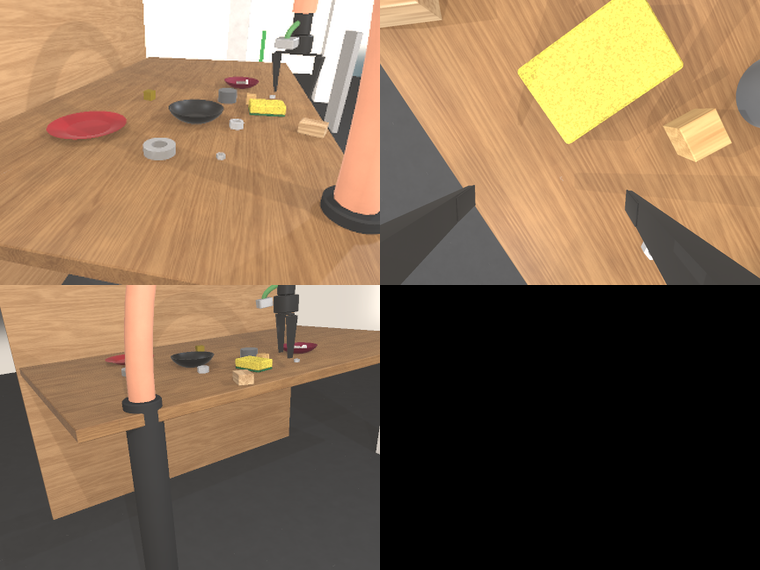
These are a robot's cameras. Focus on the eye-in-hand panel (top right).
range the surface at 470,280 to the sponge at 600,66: 122.7cm.
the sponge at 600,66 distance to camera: 14.0cm.
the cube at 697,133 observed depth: 14.8cm.
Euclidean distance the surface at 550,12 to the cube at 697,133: 14.4cm.
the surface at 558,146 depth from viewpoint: 17.9cm.
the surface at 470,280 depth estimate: 100.5cm.
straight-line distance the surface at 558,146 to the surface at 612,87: 6.8cm.
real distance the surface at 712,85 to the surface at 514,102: 16.3cm.
